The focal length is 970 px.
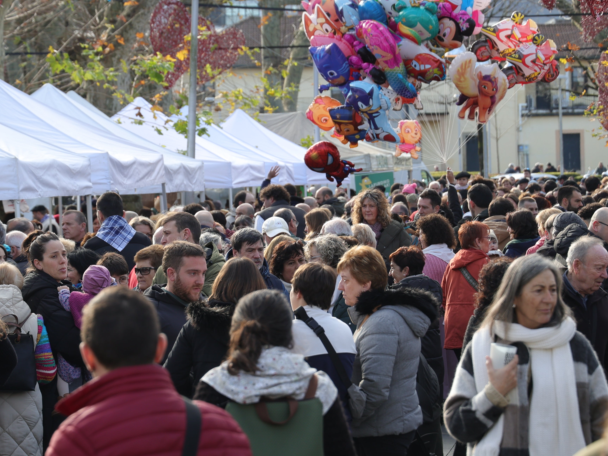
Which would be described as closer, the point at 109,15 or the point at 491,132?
the point at 109,15

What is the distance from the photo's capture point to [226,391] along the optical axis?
3.35 meters

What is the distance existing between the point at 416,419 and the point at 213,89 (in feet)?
101

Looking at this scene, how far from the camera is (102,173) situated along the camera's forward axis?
44.1 ft

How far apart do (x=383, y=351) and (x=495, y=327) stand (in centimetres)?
109

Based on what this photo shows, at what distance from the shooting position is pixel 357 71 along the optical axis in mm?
10284

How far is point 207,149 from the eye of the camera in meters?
20.4

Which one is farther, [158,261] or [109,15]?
[109,15]

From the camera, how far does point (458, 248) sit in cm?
1102

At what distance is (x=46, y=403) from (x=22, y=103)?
30.7 ft

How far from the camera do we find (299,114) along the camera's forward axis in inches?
1256

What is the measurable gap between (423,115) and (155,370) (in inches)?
476

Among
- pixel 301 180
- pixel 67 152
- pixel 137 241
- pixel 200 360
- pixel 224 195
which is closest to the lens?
pixel 200 360

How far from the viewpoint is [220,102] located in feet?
86.5

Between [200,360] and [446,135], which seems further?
[446,135]

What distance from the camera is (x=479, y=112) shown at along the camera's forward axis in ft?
33.8

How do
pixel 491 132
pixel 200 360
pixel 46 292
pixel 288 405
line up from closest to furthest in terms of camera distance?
1. pixel 288 405
2. pixel 200 360
3. pixel 46 292
4. pixel 491 132

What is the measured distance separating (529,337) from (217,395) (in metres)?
1.17

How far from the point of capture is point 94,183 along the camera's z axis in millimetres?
13218

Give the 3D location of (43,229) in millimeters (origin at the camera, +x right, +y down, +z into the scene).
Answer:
(-3301, 13, 12189)

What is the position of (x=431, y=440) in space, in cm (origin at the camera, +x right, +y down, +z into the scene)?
(74, 125, 569)

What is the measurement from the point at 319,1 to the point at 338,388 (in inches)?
265

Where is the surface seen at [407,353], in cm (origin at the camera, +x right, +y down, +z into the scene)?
(52, 63, 486)
